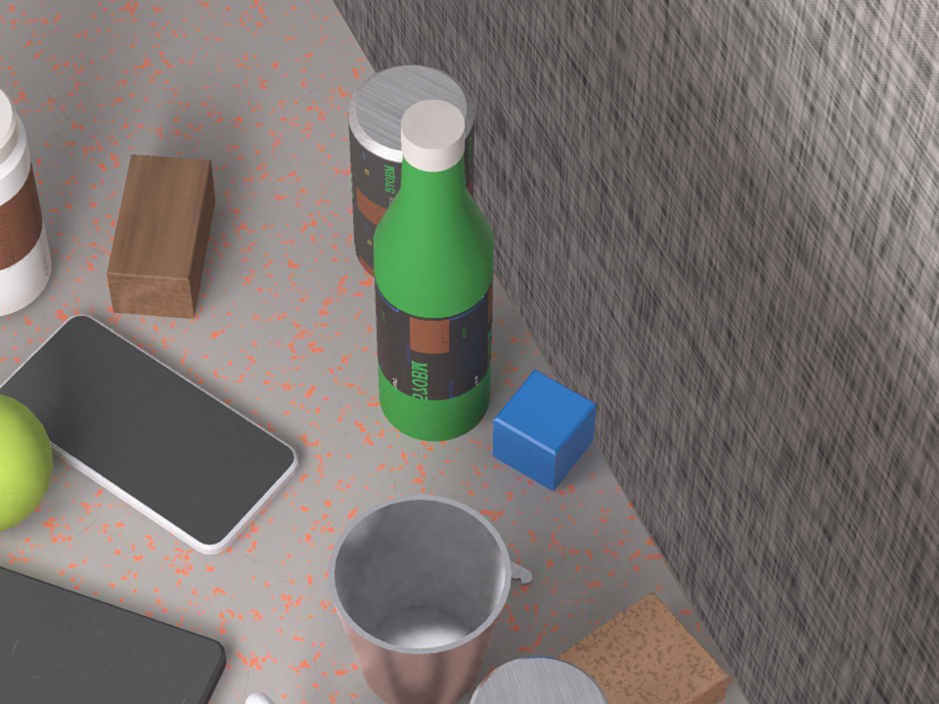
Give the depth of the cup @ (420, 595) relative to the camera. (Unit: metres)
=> 1.41 metres.
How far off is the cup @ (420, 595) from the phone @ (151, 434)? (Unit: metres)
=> 0.17 metres.
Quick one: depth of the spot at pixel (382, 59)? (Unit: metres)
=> 2.61 metres.
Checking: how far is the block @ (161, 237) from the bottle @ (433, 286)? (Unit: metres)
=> 0.21 metres.
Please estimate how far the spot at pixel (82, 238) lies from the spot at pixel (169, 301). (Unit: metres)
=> 0.08 metres.
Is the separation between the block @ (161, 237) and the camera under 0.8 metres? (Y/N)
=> N.
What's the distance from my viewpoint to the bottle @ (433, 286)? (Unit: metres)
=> 1.36 metres.
